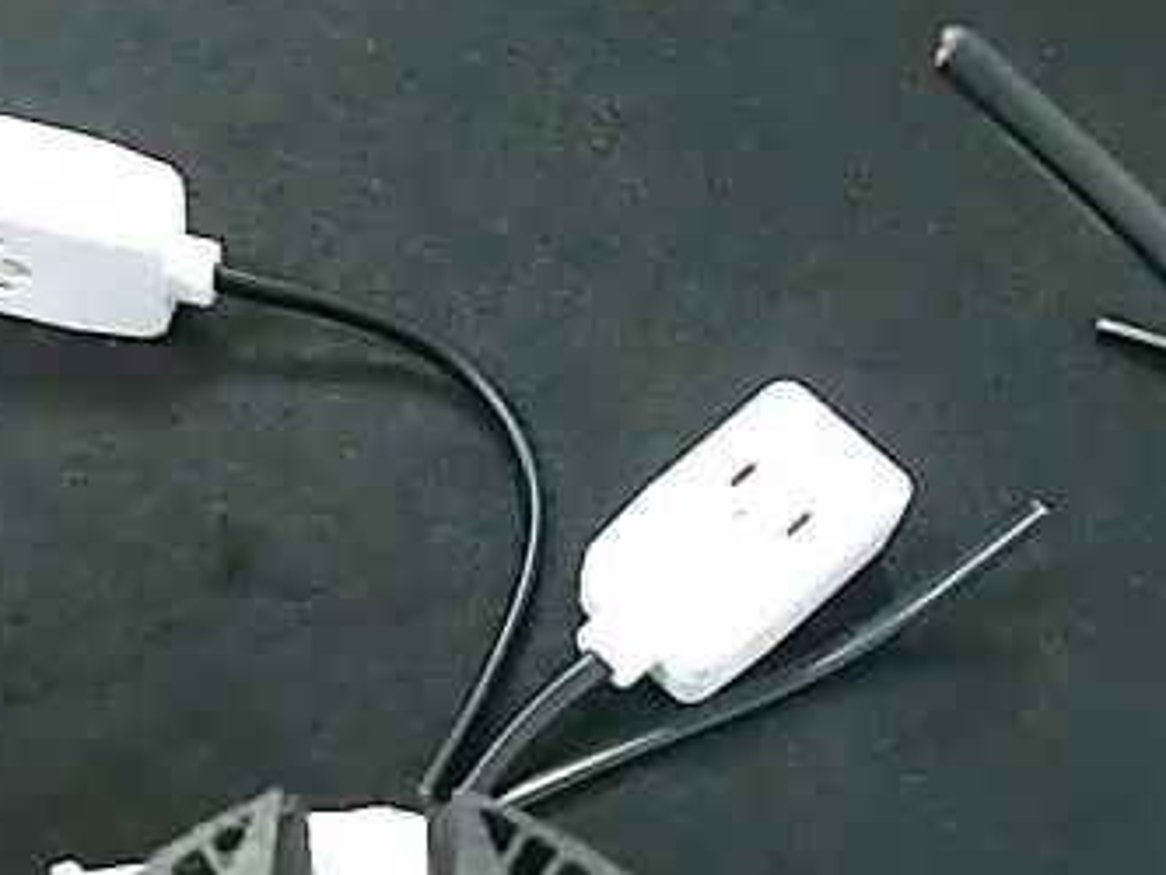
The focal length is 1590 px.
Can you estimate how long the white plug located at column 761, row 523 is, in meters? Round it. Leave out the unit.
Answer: 0.05
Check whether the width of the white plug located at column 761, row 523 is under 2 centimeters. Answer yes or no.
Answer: No
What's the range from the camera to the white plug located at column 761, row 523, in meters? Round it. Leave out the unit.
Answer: 0.25
